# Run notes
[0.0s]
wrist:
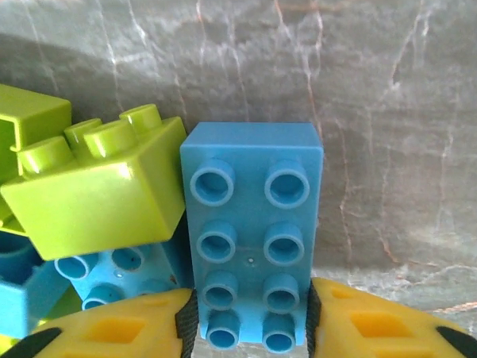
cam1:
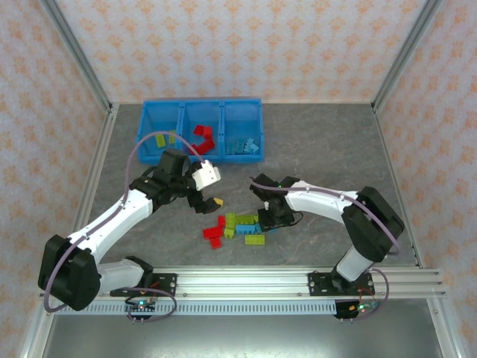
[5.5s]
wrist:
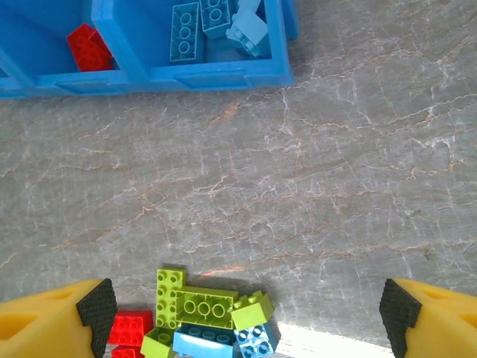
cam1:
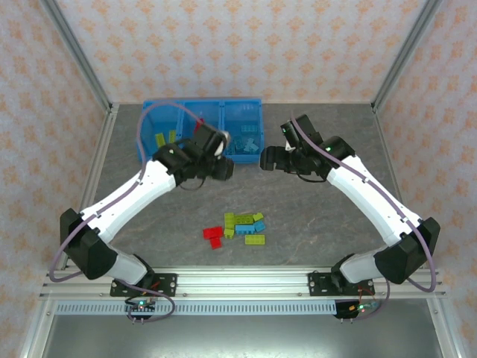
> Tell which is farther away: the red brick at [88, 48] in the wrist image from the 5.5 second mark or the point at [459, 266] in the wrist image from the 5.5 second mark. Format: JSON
{"result": "red brick at [88, 48] in the wrist image from the 5.5 second mark"}
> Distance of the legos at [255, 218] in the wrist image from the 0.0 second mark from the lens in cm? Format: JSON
{"result_cm": 7.5}
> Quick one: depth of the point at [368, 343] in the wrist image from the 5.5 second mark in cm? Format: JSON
{"result_cm": 28.4}
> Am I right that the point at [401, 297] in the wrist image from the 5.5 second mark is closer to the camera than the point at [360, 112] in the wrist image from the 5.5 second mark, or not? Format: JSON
{"result": true}
